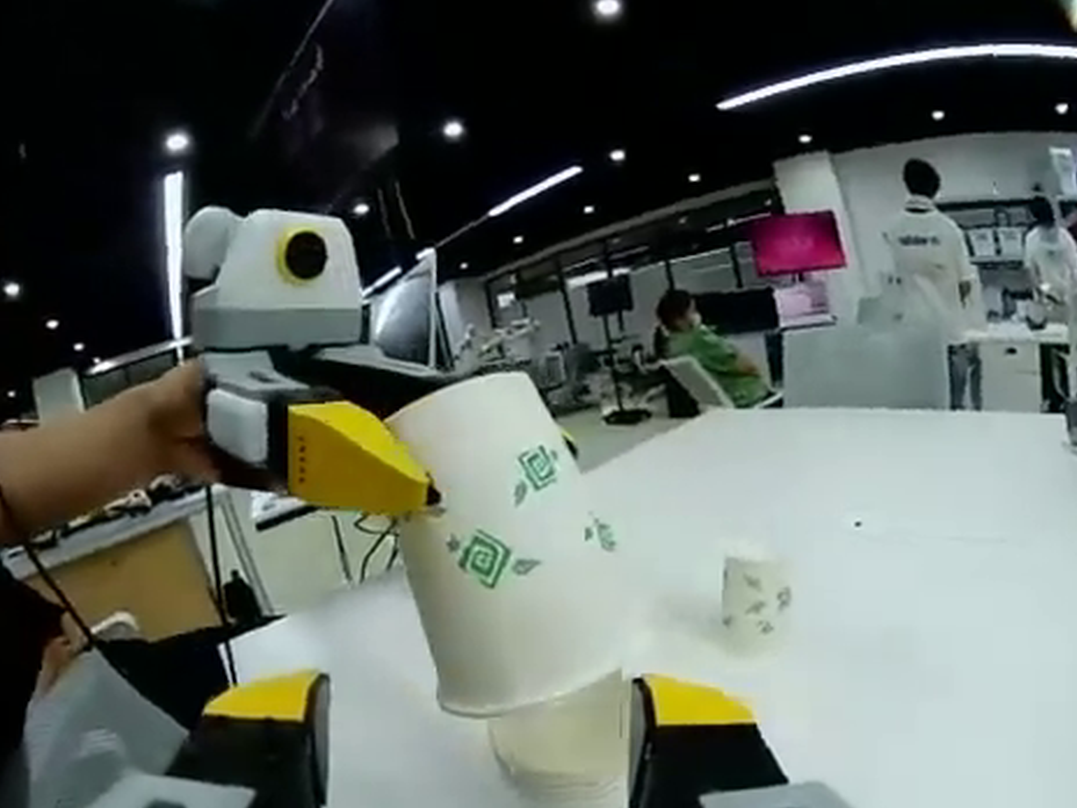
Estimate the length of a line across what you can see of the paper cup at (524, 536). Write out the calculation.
True span ≈ 5.5 cm
Endpoints: (407, 566), (601, 517)
Span in the image = √((601 - 407)² + (566 - 517)²) = 200 px
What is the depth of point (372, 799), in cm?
26.6
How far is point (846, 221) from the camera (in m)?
3.27
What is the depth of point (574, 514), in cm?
12.7
